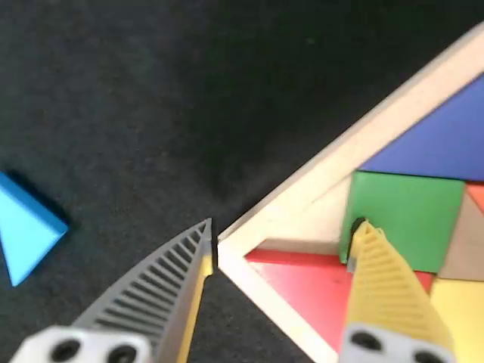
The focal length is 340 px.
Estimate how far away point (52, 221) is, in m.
0.146
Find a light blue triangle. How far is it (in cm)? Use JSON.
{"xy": [27, 226], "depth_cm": 14.3}
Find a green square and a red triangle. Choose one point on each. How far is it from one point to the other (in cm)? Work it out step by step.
Green square: pixel (408, 215), depth: about 13.2 cm
Red triangle: pixel (303, 280), depth: about 14.2 cm
Difference across the image: about 4.8 cm
Depth difference = 14.2 - 13.2 = 1.0 cm
Distance = sqrt(difference across the image^2 + depth difference^2) = sqrt(4.8^2 + 1.0^2) = 4.9 cm
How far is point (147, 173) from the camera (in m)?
0.144
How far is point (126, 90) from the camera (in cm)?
13.5
